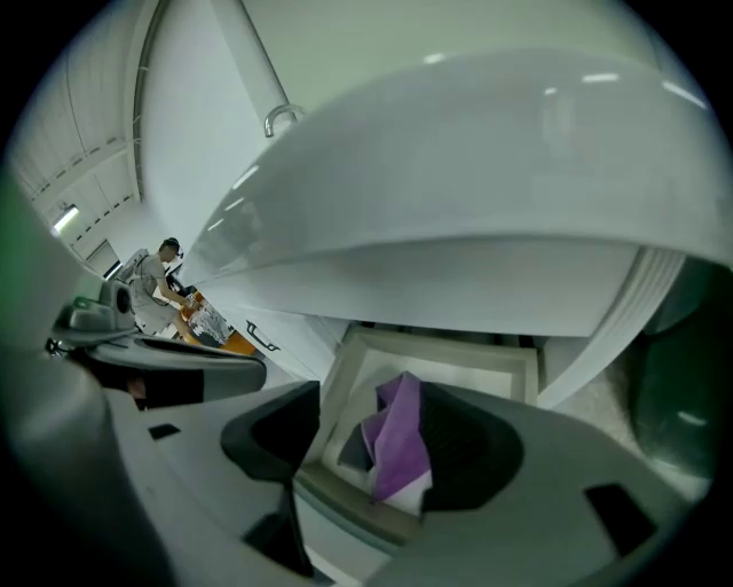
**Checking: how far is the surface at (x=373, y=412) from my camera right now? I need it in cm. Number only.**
22.5

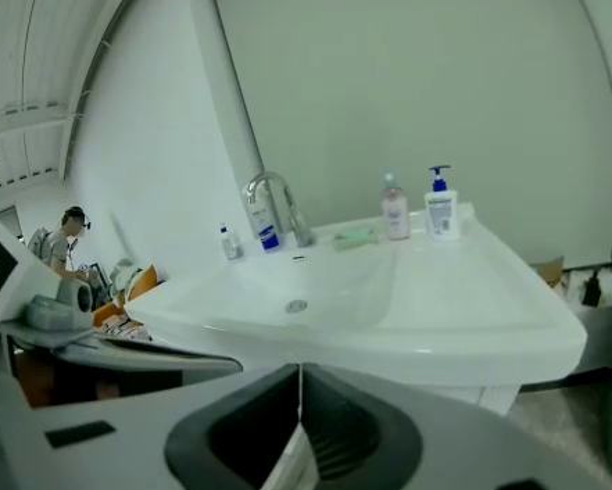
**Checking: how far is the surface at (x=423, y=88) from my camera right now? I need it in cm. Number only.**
58.7

